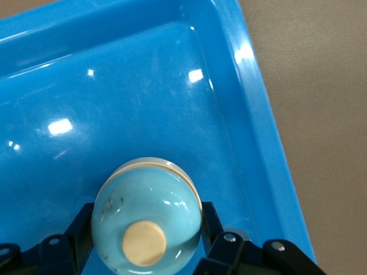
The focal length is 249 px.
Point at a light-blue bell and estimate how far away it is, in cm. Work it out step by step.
Pixel: (150, 194)
Endpoints: (92, 216), (202, 216)
Size in pixels = 202 − 92 = 110 px
Real size ≈ 5.6 cm
Depth = focal length × real size ÷ size in pixels = 249 × 5.6 ÷ 110 = 12.7 cm
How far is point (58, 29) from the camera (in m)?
0.15
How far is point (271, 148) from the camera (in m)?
0.15
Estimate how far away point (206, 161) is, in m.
0.18
